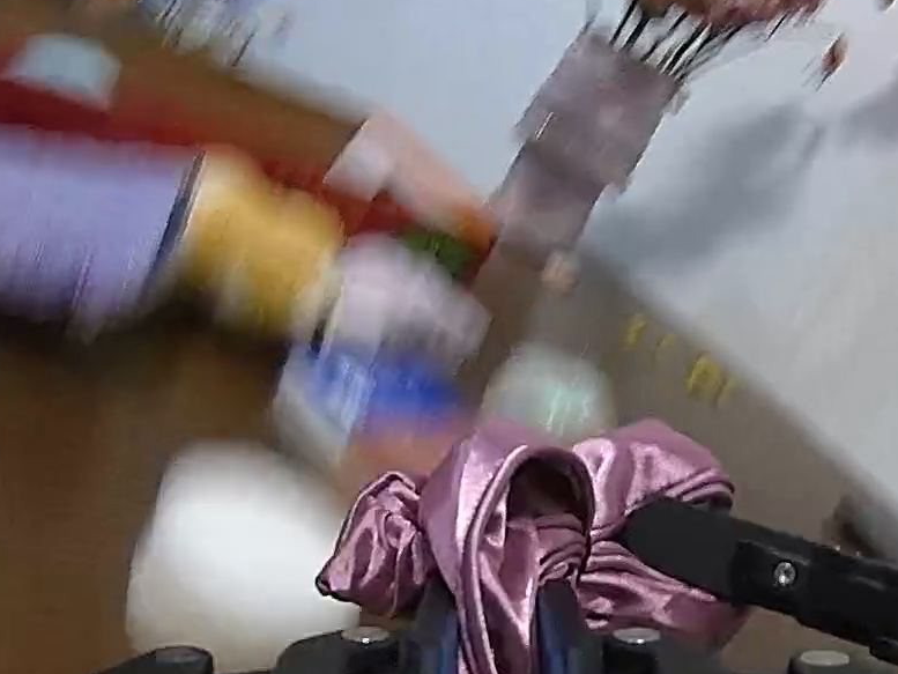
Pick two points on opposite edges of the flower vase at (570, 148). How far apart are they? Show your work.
Real size ≈ 12.5 cm
Endpoints: (521, 119), (626, 182)
Size in the image = √((626 − 521)² + (182 − 119)²) = 122 px
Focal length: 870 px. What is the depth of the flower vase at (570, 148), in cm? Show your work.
Depth = focal length × real size ÷ size in the image = 870 × 12.5 ÷ 122 = 89.1 cm
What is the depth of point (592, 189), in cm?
87.2
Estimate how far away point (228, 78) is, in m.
0.56
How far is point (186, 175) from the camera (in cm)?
29.1
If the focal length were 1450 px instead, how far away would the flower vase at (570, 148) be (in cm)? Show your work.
Depth = focal length × real size ÷ size in the image = 1450 × 12.5 ÷ 122 = 148.6 cm
